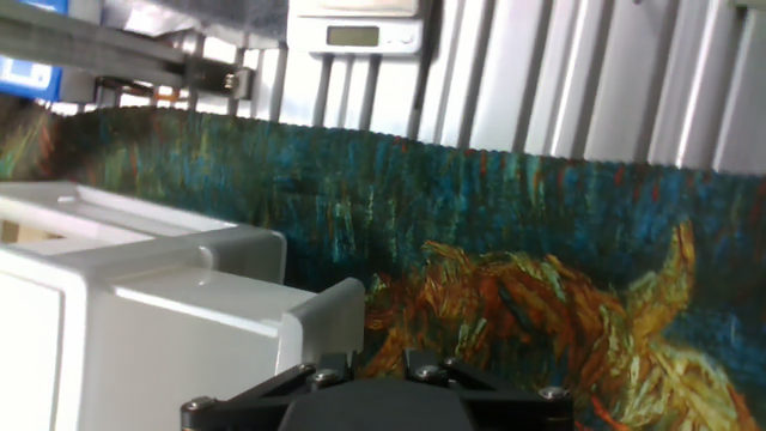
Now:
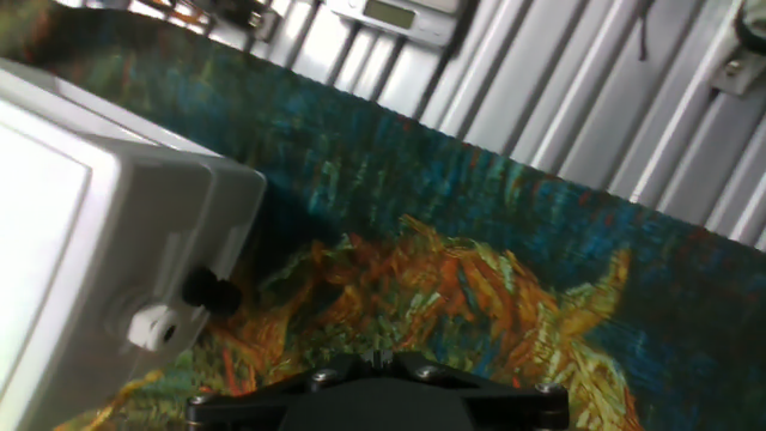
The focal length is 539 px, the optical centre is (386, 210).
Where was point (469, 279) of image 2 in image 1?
[514, 296]
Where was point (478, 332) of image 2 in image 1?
[539, 352]
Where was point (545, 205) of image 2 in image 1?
[577, 194]
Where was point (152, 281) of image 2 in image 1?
hidden
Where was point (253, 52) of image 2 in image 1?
[238, 113]
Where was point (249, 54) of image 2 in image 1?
[236, 116]
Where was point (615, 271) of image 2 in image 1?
[680, 250]
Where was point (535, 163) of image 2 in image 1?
[553, 150]
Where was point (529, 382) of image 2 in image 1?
[608, 398]
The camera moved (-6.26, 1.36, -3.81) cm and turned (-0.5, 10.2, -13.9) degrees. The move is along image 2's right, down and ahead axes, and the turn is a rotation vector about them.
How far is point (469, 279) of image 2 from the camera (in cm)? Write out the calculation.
Match in image 1: (514, 296)
Lens distortion: small
Without the rotation = (514, 296) rotated by (0.5, -10.2, 13.9) degrees = (394, 305)
Parallax in x = 394 − 469 = -75 px
Pixels from centre = 394 − 386 = 8 px
Depth = (focal length × move right − pixels from centre × move ahead) ÷ parallax = (539 × (-6.26) − 8 × (-3.81)) ÷ (-75) = (-3374.14 − (-30.48)) ÷ (-75) = -3343.66 ÷ (-75) = 44.6 cm
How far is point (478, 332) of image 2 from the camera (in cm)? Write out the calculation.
Match in image 1: (539, 352)
Lens distortion: small
Without the rotation = (539, 352) rotated by (0.5, -10.2, 13.9) degrees = (404, 363)
Parallax in x = 404 − 478 = -74 px
Pixels from centre = 404 − 386 = 18 px
Depth = (focal length × move right − pixels from centre × move ahead) ÷ parallax = (539 × (-6.26) − 18 × (-3.81)) ÷ (-74) = (-3374.14 − (-68.58)) ÷ (-74) = -3305.56 ÷ (-74) = 44.7 cm
